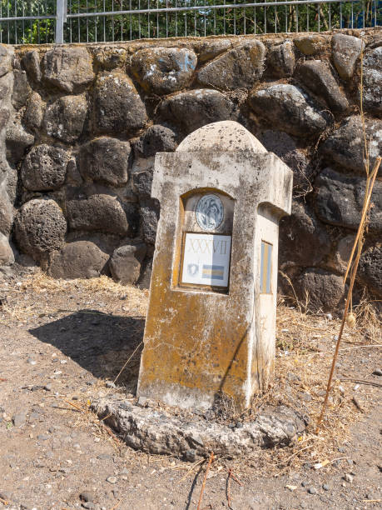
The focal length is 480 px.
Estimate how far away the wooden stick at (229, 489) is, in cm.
218.9
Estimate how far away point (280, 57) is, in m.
4.53
